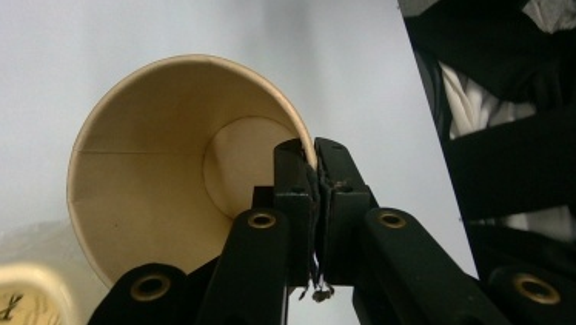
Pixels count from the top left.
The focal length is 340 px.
Work out whether the paper cup near <173, 164> or point <550, 244> is the more distant one.
point <550, 244>
What's the distance from my viewpoint to point <133, 187>, in cm?
13.8 centimetres
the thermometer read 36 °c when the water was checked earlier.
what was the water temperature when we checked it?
36 °c
Give the depth of point <261, 148> relative to the camera. Give it in cm.
19.2 centimetres
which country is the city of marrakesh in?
morocco
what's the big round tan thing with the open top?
a paper cup
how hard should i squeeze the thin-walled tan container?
gently, so it doesn't crumple
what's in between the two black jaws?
the rim of the tan cup
